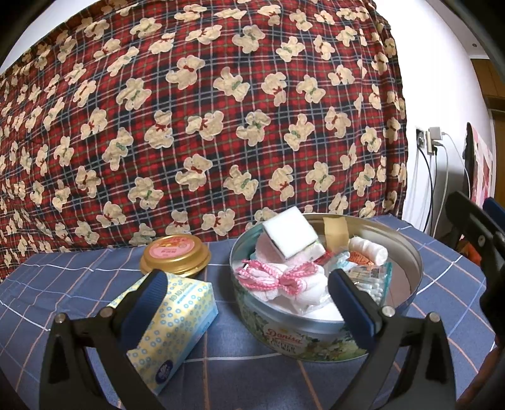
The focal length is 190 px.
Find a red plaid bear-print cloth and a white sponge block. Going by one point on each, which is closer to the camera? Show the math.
Red plaid bear-print cloth: pixel (148, 120), depth ≈ 30.4 cm
White sponge block: pixel (288, 229), depth ≈ 25.2 cm
Comparison: 25.2 < 30.4
Closer: white sponge block
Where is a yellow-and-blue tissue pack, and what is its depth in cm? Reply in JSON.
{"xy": [186, 312], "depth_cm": 15.7}
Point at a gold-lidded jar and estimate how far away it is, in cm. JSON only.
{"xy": [179, 254], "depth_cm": 27.2}
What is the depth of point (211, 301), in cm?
20.0
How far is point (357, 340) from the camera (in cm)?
6.2
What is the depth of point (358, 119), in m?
0.388
